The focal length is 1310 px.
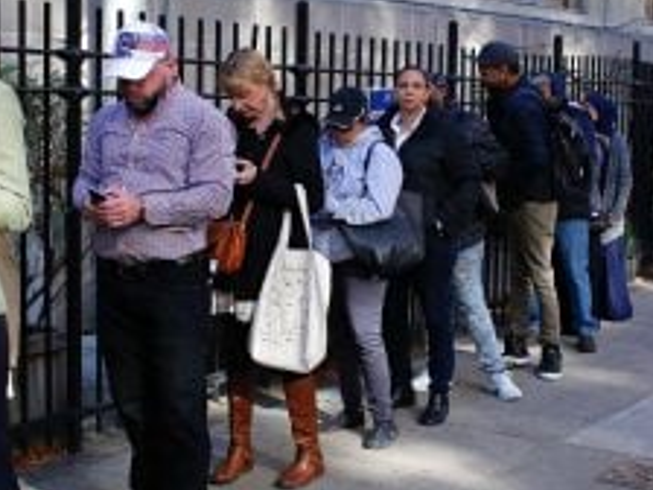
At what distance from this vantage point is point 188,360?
4.45 m

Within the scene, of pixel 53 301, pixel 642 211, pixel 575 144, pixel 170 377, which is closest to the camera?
pixel 170 377

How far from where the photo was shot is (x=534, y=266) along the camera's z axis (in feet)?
25.7

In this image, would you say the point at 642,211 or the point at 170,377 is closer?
the point at 170,377

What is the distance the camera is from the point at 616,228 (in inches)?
355

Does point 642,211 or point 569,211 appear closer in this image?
point 569,211

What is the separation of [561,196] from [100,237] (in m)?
4.23

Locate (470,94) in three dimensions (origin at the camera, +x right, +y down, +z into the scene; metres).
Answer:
(1.07, -1.12, 9.68)

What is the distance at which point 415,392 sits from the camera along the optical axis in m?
7.24

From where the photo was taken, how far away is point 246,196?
5355 mm

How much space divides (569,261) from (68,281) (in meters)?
3.62

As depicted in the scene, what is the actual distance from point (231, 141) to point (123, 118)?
388mm

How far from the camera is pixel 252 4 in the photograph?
31.8 feet

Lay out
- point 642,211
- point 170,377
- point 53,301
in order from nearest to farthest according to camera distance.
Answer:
1. point 170,377
2. point 53,301
3. point 642,211

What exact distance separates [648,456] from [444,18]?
22.9ft

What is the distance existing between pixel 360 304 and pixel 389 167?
66 centimetres

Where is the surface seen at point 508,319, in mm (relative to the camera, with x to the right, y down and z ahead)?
(1161, 471, 8324)

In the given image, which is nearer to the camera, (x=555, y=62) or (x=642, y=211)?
(x=555, y=62)

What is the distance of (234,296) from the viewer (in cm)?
545

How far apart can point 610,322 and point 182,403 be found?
5.70 metres

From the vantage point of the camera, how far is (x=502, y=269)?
983 cm

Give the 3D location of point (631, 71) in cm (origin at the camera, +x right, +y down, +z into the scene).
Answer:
(279, -159, 1189)

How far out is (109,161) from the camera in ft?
14.8
